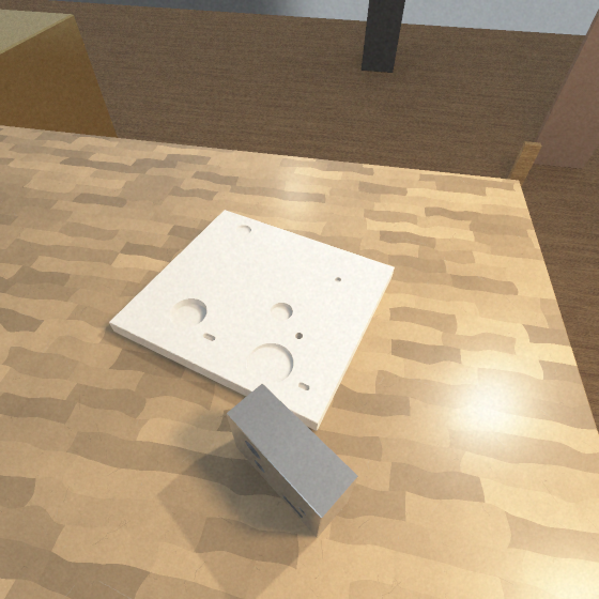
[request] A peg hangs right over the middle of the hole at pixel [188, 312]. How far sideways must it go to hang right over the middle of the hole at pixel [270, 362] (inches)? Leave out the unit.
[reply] 3.7
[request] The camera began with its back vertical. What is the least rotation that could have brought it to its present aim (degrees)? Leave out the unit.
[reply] 50
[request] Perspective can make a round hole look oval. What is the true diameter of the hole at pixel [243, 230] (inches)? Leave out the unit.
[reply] 0.7
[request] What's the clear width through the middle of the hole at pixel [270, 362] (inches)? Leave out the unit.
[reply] 1.5
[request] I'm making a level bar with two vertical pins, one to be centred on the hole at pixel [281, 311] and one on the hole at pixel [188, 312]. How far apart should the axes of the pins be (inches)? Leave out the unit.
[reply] 3.3
